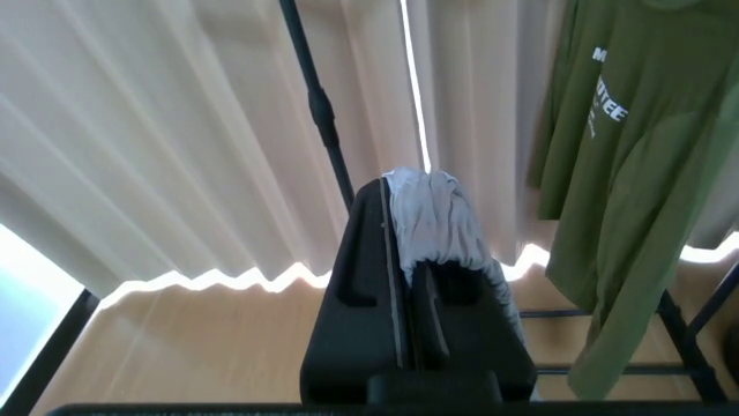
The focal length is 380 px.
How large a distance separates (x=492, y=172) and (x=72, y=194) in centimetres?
121.8

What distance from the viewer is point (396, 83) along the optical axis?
2.627ft

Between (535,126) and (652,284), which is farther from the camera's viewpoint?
(535,126)

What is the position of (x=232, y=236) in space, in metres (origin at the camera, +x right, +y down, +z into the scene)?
(-0.432, 0.089, 1.213)

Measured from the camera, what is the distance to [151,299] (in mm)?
1472

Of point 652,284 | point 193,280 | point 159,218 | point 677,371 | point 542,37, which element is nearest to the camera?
point 652,284

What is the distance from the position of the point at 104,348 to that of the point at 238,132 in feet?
3.492

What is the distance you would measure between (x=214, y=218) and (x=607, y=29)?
3.496 ft

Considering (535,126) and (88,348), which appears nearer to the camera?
(535,126)

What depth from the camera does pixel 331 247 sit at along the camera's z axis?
1258 mm

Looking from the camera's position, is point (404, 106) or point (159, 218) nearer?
point (404, 106)

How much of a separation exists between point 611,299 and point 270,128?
77.0 centimetres

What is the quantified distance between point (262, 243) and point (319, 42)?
72.3cm

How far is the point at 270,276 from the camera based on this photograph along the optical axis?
1.367m

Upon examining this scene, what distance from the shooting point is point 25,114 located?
0.896 m

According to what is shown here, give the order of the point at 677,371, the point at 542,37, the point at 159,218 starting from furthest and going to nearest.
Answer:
the point at 159,218, the point at 677,371, the point at 542,37

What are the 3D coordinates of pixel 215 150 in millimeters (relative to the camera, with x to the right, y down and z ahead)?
(-391, -151, 971)

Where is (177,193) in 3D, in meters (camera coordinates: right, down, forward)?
(-0.544, -0.044, 1.076)

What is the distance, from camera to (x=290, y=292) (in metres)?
1.356

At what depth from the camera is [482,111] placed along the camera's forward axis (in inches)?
33.22

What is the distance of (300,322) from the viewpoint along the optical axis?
1272 millimetres

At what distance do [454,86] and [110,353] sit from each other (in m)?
1.480

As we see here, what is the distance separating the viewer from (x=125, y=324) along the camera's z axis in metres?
1.422
